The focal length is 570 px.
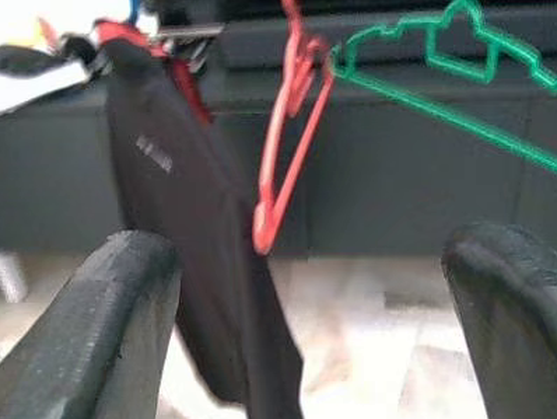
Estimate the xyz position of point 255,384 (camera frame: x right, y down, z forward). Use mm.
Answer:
(-20, 157, 508)

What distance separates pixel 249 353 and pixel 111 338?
44.2 cm

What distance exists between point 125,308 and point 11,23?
1.44 m

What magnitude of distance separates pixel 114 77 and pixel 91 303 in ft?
1.70

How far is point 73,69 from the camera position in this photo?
1.12 metres

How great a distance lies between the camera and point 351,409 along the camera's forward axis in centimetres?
107.9

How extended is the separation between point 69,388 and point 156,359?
0.085ft

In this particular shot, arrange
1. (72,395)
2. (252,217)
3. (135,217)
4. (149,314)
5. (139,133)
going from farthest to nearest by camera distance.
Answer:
(135,217)
(139,133)
(252,217)
(149,314)
(72,395)

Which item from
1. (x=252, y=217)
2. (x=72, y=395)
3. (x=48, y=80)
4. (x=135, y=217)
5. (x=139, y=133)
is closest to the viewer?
(x=72, y=395)

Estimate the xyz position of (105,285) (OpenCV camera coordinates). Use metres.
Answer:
(-0.023, 0.010, 0.076)

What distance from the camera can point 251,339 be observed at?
0.49 m

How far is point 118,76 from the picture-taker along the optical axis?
54.3cm

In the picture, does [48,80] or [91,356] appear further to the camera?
[48,80]

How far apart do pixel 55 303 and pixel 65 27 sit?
1401 millimetres

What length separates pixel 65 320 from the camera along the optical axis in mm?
69

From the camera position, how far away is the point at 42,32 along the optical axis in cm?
126.1

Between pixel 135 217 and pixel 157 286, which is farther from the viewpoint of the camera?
pixel 135 217

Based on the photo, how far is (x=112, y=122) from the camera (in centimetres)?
60.9

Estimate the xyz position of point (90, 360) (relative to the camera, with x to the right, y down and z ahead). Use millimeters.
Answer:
(-21, 17, 63)

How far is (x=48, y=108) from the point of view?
101.3 centimetres

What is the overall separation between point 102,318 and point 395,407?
1.10 m

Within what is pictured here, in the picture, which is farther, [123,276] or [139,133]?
[139,133]

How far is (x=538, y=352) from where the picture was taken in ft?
0.23
